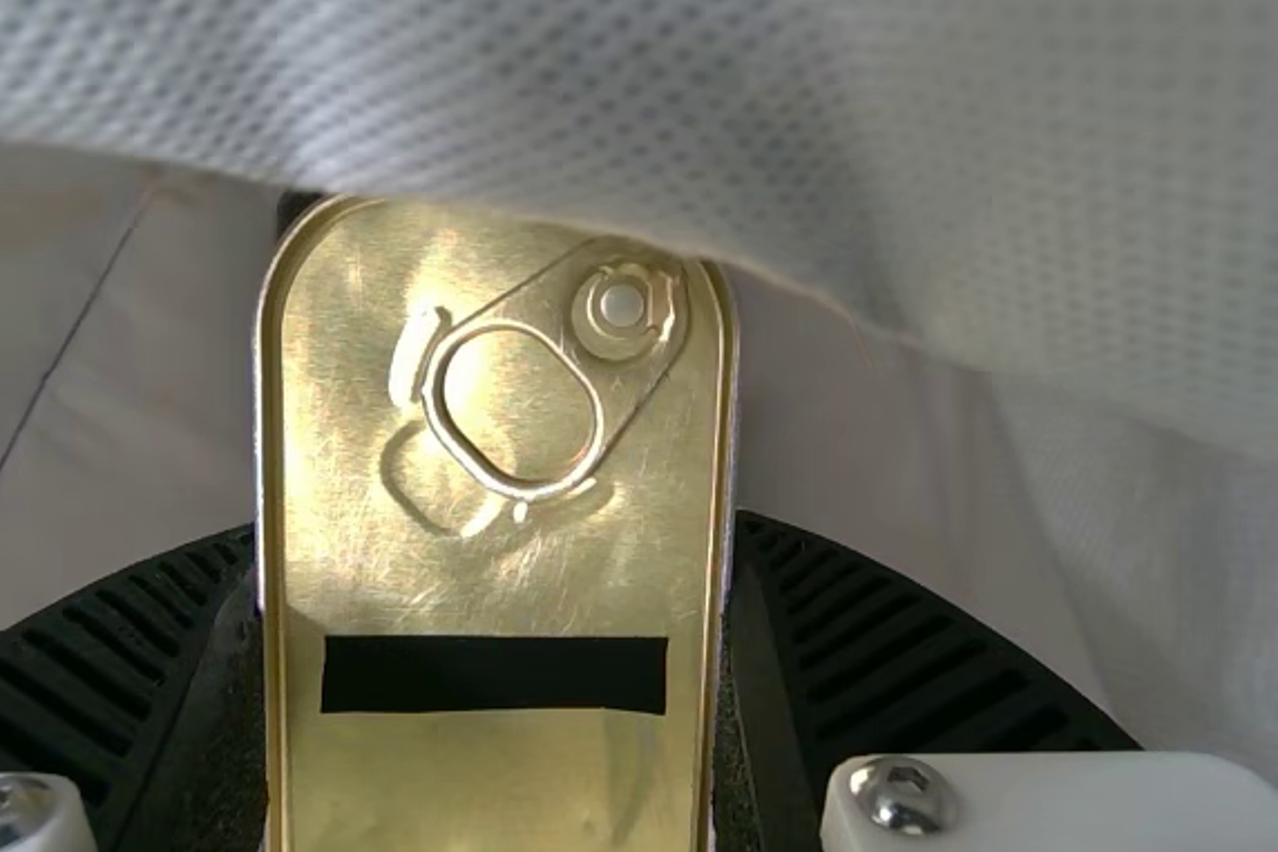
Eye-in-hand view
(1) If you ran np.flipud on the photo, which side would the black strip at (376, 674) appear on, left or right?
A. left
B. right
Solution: A.
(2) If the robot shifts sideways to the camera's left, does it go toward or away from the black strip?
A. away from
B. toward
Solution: B.
